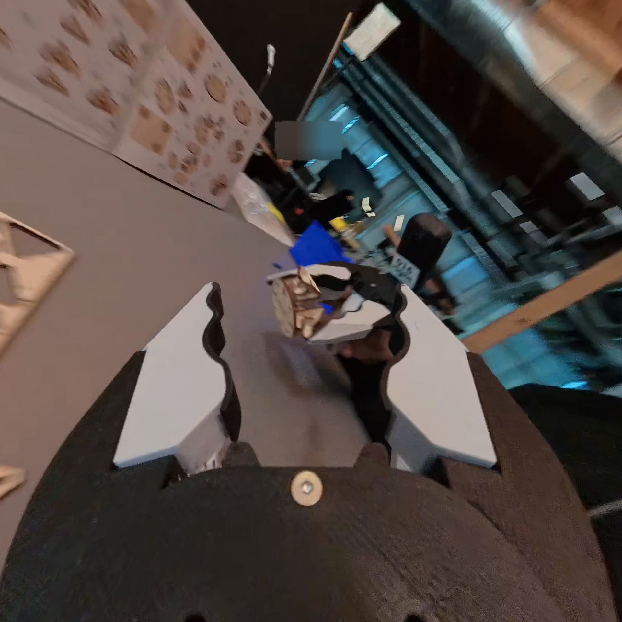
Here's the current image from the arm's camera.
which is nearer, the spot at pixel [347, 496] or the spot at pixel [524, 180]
That would be the spot at pixel [347, 496].
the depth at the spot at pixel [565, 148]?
I'd estimate 215.7 centimetres.
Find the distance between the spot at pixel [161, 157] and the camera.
I'd say 32.9 centimetres.
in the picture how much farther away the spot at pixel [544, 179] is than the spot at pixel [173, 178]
by 300.4 centimetres
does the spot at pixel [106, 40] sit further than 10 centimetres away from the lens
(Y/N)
Y
